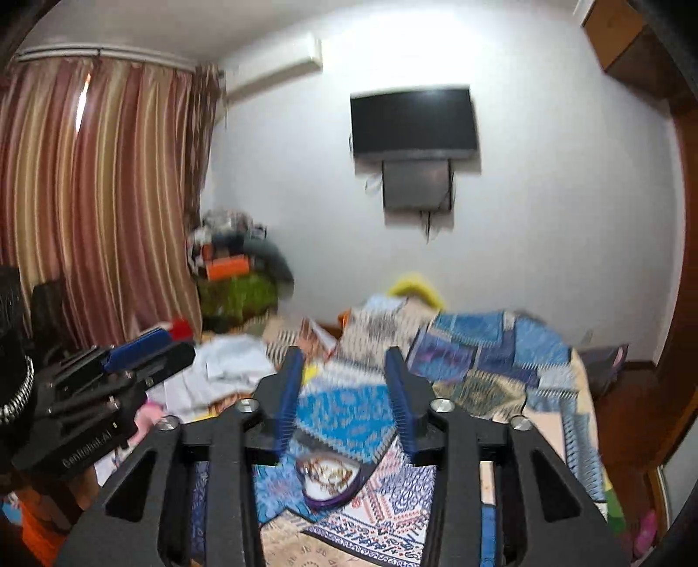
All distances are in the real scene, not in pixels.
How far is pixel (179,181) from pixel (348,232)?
4.5 feet.
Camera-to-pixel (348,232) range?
5.6 feet.
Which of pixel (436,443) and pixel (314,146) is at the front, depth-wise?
Pixel (436,443).
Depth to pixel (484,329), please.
2.8 feet.
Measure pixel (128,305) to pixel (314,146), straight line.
5.4 feet.
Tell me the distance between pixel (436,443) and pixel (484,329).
3.0 feet.
